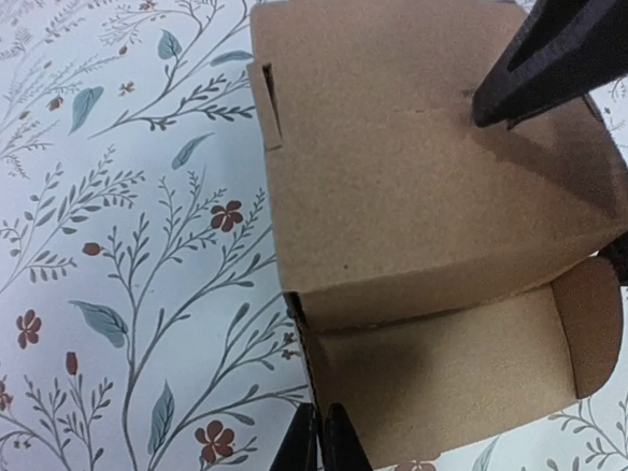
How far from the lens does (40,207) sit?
14.5cm

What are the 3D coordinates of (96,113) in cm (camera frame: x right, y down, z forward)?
(-11.7, -6.5, 16.7)

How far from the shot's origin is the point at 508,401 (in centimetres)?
11.8

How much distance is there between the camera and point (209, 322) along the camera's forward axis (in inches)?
5.15

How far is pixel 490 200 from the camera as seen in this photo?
79mm

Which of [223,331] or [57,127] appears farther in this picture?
[57,127]

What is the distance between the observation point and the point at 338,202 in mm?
79

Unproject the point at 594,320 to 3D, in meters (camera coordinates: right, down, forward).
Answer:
(0.104, 0.032, 0.107)

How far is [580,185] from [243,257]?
0.388 ft

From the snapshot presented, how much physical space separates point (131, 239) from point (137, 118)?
66 millimetres

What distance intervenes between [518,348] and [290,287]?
0.10 meters

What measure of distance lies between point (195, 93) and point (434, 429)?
0.19m

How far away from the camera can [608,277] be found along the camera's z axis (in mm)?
100

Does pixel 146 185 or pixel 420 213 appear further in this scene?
pixel 146 185

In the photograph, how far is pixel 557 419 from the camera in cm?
11.8

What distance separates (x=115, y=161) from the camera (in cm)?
15.5

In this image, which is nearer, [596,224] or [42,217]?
[596,224]

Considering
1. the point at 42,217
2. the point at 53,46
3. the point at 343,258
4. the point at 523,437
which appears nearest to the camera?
the point at 343,258

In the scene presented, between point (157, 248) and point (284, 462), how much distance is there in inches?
4.06

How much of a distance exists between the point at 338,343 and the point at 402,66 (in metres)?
0.09

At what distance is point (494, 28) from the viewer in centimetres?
10.5

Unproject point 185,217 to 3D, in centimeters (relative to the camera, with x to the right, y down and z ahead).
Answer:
(-5.3, -0.7, 14.6)

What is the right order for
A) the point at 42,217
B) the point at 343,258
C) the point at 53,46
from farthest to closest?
1. the point at 53,46
2. the point at 42,217
3. the point at 343,258
